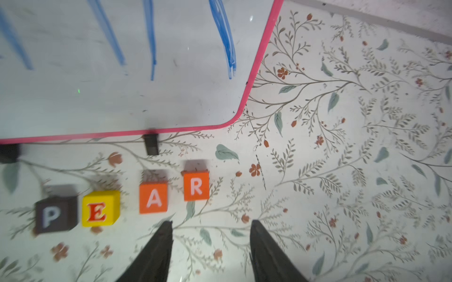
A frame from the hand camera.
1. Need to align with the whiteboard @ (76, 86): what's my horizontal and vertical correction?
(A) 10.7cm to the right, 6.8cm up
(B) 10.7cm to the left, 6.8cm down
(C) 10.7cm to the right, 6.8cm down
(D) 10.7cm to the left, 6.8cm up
D
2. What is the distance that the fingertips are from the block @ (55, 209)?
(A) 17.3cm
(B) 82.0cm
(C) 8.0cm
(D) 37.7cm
A
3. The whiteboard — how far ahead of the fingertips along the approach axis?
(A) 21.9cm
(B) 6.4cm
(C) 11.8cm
B
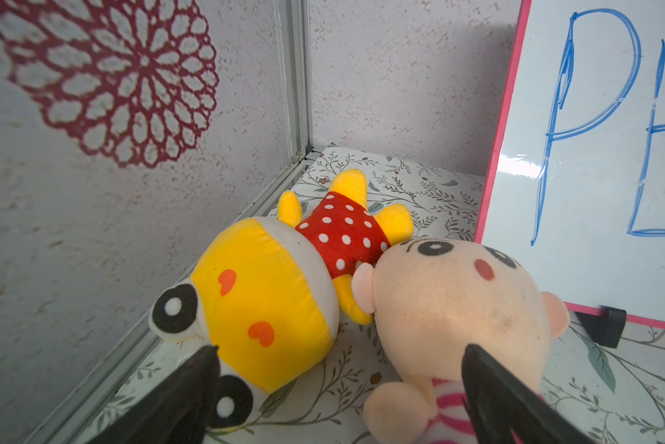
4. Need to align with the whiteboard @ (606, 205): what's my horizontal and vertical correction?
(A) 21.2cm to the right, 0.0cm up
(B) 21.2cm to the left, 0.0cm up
A
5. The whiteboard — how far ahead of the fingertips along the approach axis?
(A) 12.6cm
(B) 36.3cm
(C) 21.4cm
A
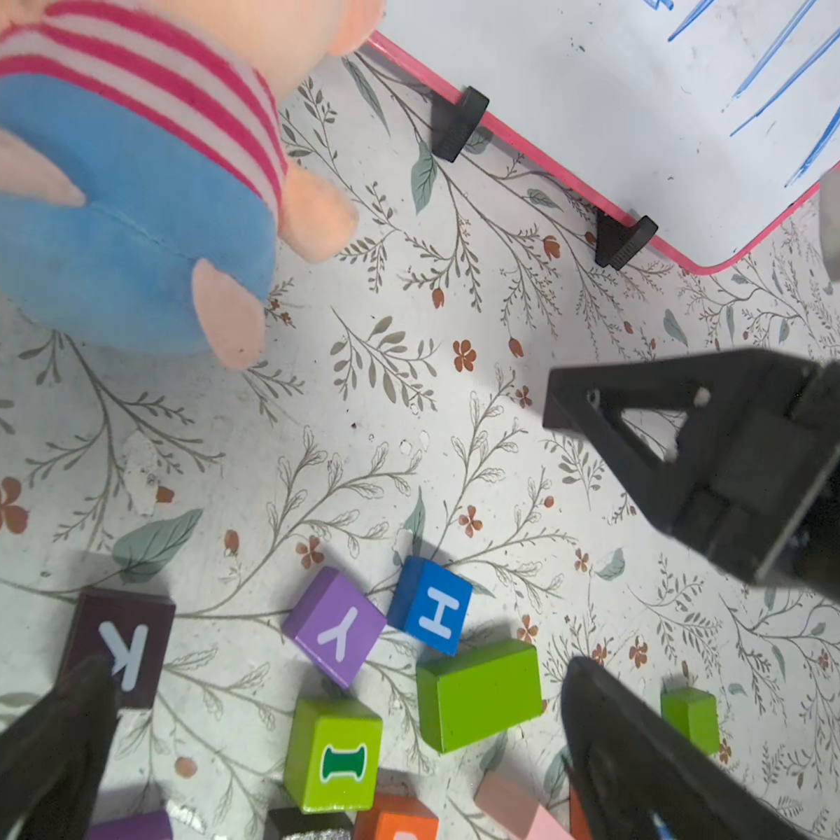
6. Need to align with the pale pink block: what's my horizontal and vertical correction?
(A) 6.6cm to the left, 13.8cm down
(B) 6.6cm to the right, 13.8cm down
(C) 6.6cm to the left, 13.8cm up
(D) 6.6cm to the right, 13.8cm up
B
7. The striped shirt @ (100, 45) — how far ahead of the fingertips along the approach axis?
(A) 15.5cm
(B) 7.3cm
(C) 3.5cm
B
